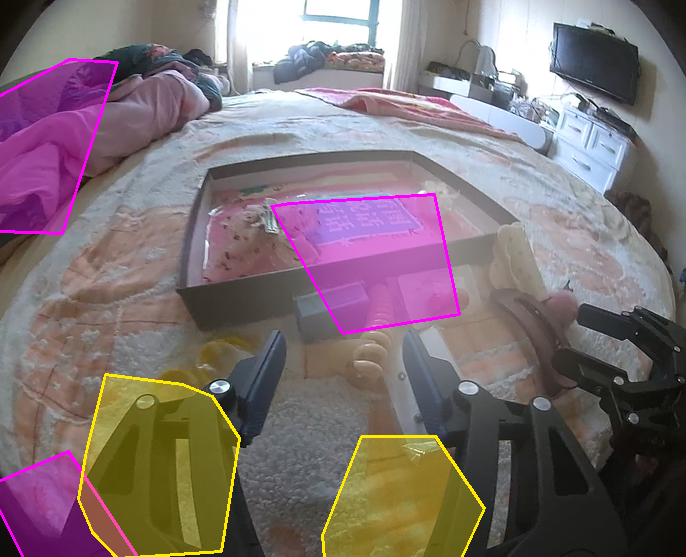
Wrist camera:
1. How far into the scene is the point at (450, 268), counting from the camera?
191 mm
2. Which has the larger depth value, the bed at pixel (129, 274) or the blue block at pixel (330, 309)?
The bed
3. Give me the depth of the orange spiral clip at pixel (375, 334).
139 mm
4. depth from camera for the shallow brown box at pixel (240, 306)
155 mm
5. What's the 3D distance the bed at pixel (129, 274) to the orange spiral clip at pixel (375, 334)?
228 mm
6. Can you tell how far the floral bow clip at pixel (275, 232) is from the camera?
197 mm
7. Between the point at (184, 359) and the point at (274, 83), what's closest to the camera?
The point at (184, 359)
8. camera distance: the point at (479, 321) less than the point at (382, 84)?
Yes
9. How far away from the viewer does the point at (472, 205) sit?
281 mm
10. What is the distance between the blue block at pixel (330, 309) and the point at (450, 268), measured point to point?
103 mm
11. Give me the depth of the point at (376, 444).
114 mm
